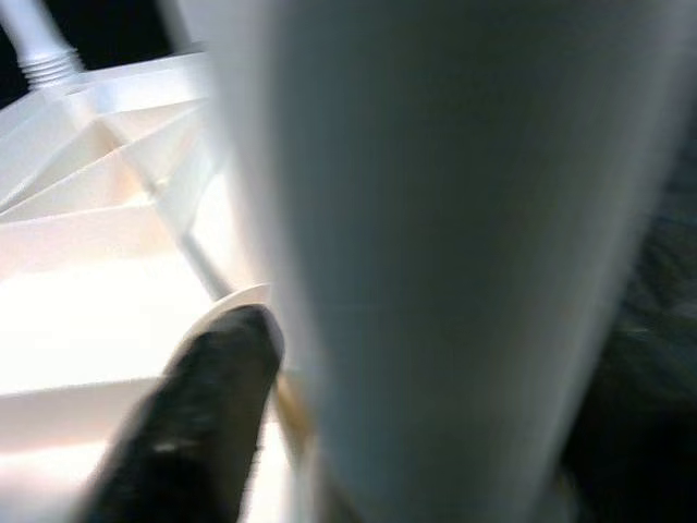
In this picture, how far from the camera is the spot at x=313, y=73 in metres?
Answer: 0.068 m
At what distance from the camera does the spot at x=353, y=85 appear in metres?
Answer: 0.064 m
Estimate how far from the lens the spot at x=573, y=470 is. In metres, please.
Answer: 0.065 m
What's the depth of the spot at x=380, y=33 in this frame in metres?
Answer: 0.063 m
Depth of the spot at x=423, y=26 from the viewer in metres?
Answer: 0.066 m
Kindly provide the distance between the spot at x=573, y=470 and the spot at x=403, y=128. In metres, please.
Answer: 0.057 m
